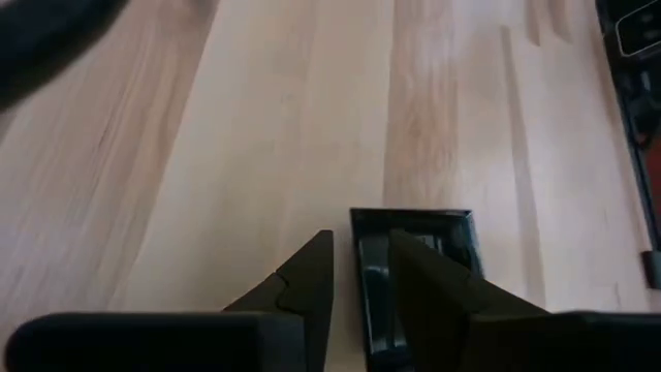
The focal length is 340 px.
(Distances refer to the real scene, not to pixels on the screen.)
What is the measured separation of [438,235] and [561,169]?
13.7 centimetres

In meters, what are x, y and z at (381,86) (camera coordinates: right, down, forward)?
(0.024, -0.052, 0.167)

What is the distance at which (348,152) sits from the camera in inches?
5.81

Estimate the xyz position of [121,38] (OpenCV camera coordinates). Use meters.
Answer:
(-0.075, -0.054, 0.118)

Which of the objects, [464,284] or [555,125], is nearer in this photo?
[464,284]

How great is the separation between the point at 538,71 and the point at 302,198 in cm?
21.4

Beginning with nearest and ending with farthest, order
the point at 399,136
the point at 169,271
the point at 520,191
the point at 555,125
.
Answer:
the point at 169,271 → the point at 399,136 → the point at 520,191 → the point at 555,125

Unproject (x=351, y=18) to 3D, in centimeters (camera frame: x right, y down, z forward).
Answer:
(1.0, -8.8, 17.1)

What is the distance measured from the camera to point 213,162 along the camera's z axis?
0.395 feet

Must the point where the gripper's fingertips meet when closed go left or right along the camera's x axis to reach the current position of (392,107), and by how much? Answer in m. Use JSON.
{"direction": "right", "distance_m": 0.020}

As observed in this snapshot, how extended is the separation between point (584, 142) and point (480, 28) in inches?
4.41

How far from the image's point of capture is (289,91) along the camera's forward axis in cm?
14.3

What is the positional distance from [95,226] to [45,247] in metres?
0.013

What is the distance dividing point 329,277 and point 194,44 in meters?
0.105

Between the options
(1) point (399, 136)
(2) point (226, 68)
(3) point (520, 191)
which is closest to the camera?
(2) point (226, 68)

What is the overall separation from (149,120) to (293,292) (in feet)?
0.285

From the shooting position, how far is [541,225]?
0.192 meters

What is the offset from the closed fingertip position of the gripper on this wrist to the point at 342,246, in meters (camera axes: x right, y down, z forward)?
(-0.006, 0.004, 0.024)

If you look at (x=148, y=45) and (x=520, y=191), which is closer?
(x=148, y=45)

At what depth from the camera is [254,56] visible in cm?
14.0

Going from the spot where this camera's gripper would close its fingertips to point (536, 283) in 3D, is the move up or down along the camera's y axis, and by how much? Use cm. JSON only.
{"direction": "down", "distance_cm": 3.1}

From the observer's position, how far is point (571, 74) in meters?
0.261

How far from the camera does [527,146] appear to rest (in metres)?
0.208

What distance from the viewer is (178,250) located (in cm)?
10.8

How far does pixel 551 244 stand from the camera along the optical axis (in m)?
0.191

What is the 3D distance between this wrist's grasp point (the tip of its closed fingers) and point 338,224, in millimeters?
27

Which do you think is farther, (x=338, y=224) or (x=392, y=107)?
(x=392, y=107)
